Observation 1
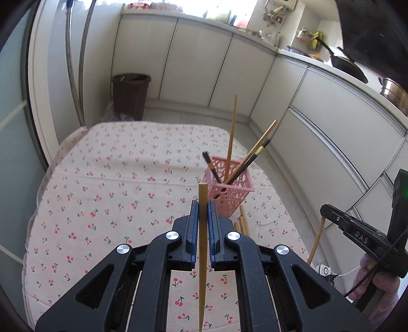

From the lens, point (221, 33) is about 803 millimeters away.
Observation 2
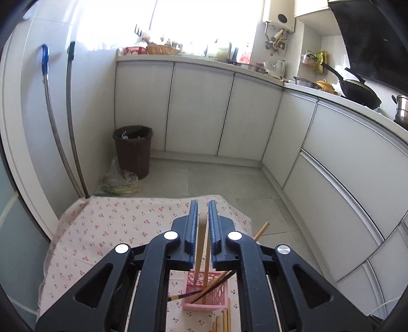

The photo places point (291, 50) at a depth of 1110 millimeters.
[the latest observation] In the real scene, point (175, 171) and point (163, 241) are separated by 1084 millimeters, point to point.
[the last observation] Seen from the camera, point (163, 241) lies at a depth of 73 millimeters.
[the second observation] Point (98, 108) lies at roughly 723 millimeters from the camera.
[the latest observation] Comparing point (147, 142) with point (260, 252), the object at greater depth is point (147, 142).
